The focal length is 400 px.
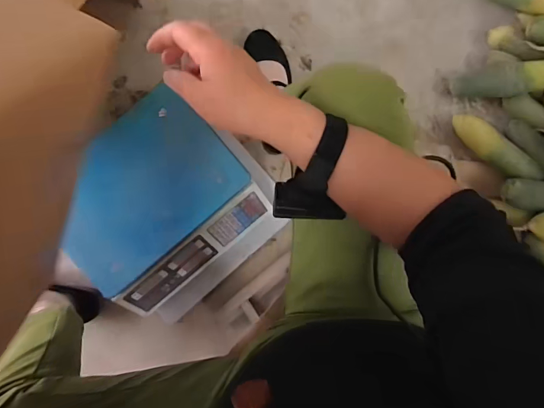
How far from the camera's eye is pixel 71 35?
31.5 cm

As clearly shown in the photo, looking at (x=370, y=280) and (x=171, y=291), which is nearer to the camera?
(x=370, y=280)

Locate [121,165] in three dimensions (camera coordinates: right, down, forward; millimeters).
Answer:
(-267, -68, 693)

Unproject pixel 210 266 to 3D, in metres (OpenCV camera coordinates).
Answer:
(-0.129, 0.130, 0.822)

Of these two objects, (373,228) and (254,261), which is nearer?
(373,228)

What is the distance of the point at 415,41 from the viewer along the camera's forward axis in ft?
2.800

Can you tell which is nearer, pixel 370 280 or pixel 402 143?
pixel 402 143

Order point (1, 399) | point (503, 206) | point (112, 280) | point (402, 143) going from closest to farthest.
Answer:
point (402, 143)
point (1, 399)
point (112, 280)
point (503, 206)

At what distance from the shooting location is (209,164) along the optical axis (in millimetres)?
711

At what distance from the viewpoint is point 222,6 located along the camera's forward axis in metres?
0.803

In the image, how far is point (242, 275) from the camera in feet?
2.750

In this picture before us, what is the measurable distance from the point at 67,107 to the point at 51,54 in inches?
1.64

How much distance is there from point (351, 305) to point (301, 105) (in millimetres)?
255

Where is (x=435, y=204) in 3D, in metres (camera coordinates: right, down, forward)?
(0.137, 0.001, 0.340)

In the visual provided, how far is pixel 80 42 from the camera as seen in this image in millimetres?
321

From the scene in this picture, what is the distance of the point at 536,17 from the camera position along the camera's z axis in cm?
82.9

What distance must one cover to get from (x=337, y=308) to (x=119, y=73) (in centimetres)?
65.9

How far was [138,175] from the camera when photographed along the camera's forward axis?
70.1 cm

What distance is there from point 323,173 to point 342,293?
0.189m

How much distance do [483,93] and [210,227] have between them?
62.2cm

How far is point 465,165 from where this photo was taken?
881 mm

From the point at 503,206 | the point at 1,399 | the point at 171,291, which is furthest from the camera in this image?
the point at 503,206
